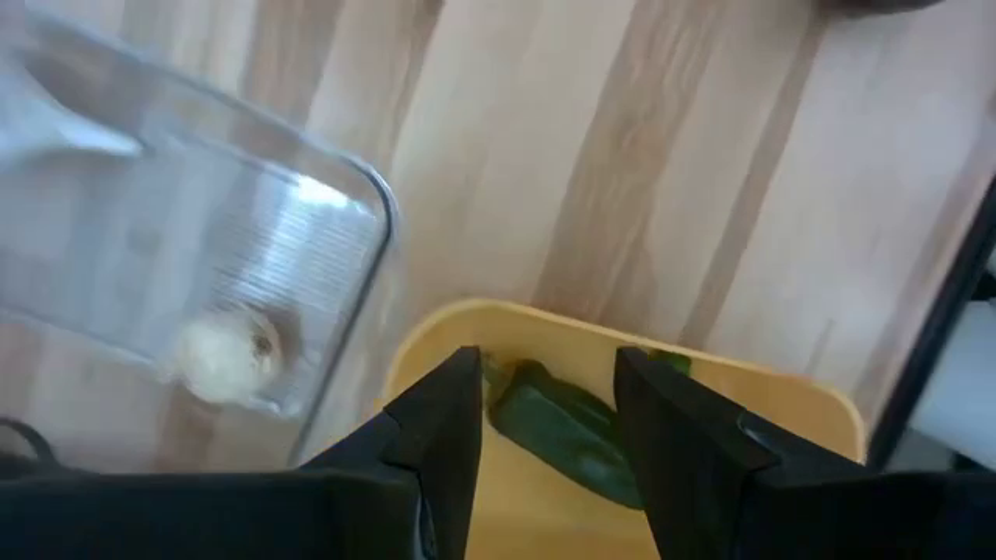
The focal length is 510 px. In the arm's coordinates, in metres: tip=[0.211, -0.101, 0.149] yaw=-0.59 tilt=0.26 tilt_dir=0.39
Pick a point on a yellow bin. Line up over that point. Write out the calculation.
Yellow bin: at (540, 518)
Spot straight below the gripper: (480, 281)
Offset right in the picture ≈ 0.033 m
Offset up in the picture ≈ -0.136 m
Picture right, in the arm's axes = (cos(yaw), sin(yaw)) = (cos(-0.59), sin(-0.59)) = (0.831, -0.556)
Picture up, in the arm's axes = (-sin(yaw), cos(yaw)) = (0.556, 0.831)
Move = offset right × picture right + offset up × picture up = 0.033 × (0.831, -0.556) + (-0.136) × (0.556, 0.831) = (-0.048, -0.131) m
Target = tip + move = (0.211, -0.101) + (-0.048, -0.131) = (0.163, -0.232) m
Length of the move = √((-0.048)² + (-0.131)²) = 0.140 m
Lined up to begin with (within 0.02 m)? 0.140 ≥ 0.02, so no
